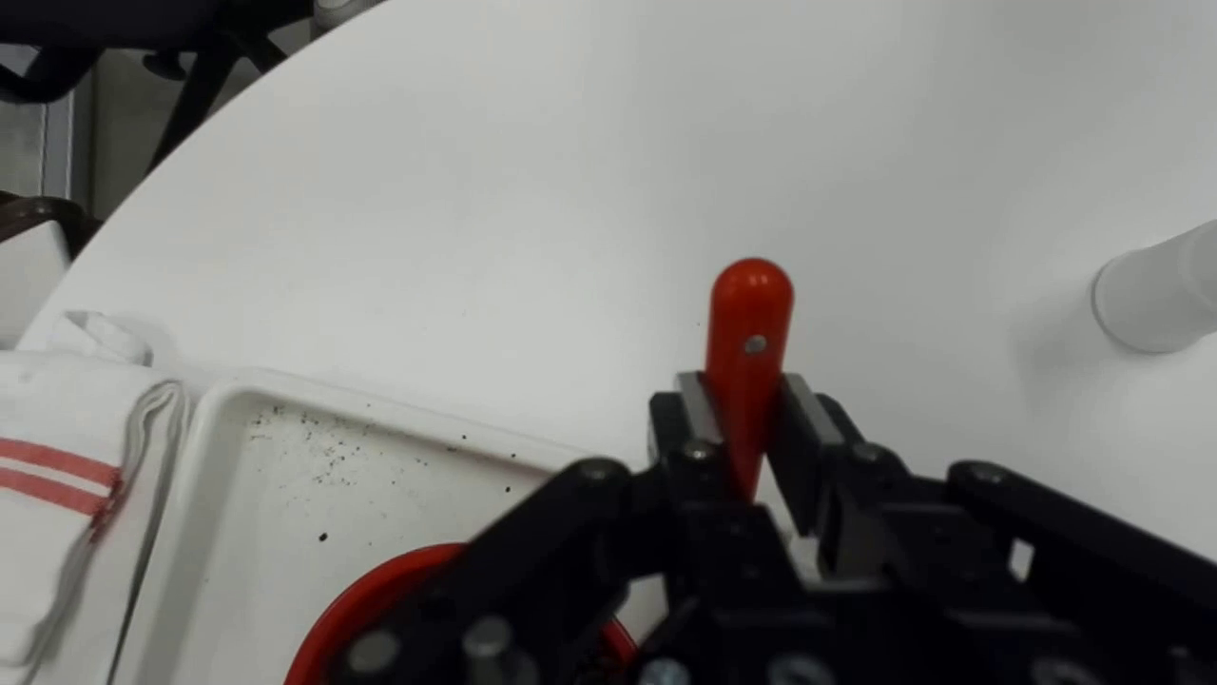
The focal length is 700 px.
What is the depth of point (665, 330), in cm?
34.1
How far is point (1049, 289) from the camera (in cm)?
30.9
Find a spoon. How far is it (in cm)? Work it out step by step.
Position in the image: (750, 315)
Endpoints: (704, 369), (779, 381)
Apparent size = √((779 − 704)² + (381 − 369)²) = 76 px
Real size ≈ 1.7 cm
Depth = focal length × real size ÷ apparent size = 700 × 1.7 ÷ 76 = 15.7 cm
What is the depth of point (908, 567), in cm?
9.3
